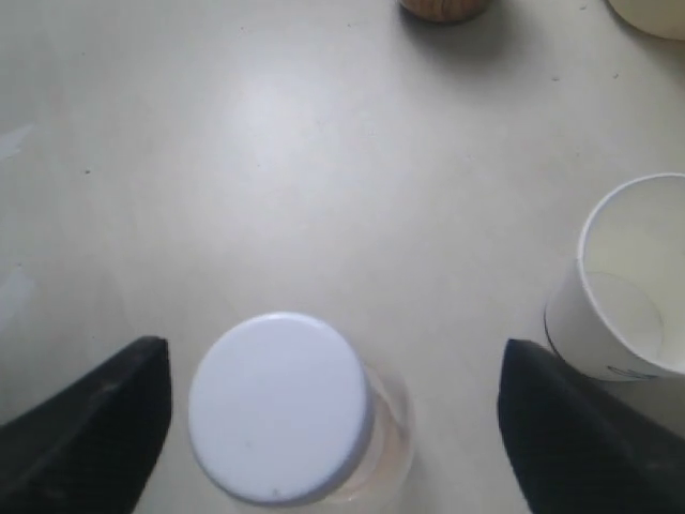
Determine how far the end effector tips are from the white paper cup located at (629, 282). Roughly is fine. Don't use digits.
twenty centimetres
